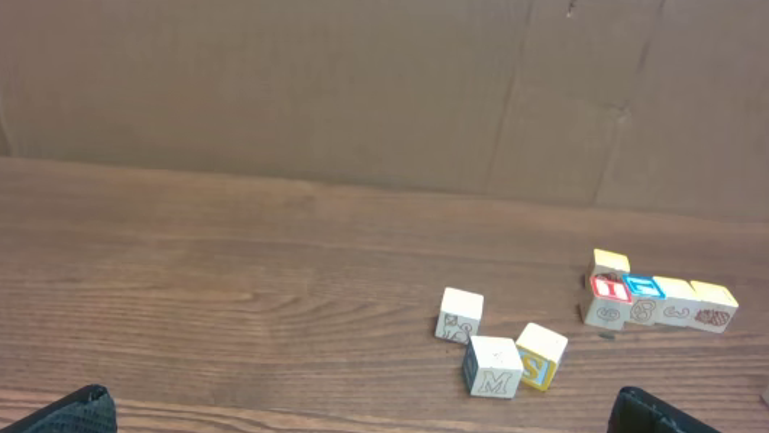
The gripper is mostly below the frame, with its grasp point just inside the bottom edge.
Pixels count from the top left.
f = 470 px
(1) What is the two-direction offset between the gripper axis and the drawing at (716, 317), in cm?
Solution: right: 30.9 cm, then down: 15.8 cm
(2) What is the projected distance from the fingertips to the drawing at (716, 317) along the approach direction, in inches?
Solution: roughly 10.3 in
